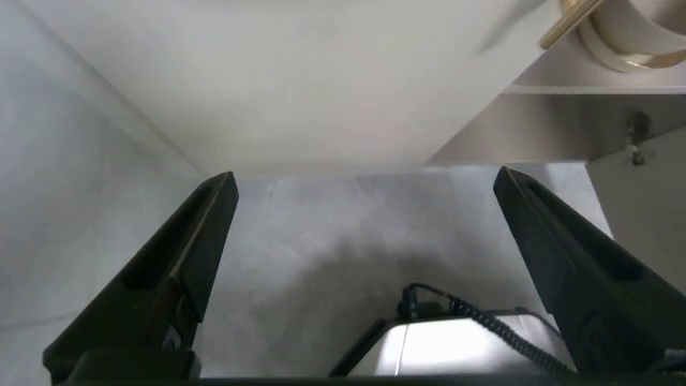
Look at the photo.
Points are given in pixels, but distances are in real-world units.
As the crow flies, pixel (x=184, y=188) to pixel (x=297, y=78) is 15.1 inches.
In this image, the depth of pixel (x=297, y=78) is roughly 12.4 inches.
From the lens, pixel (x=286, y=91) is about 13.3 inches away.
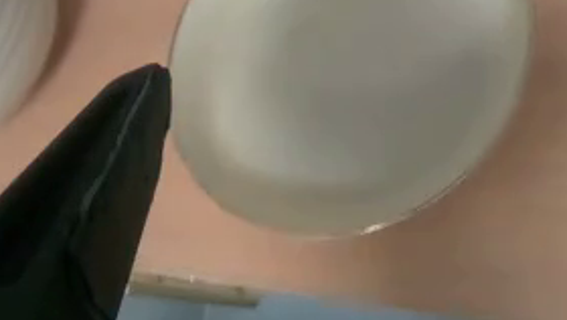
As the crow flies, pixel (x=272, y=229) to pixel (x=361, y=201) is 1.4 inches.
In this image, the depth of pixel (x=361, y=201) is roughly 9.7 inches.
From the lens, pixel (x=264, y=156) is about 10.7 inches away.
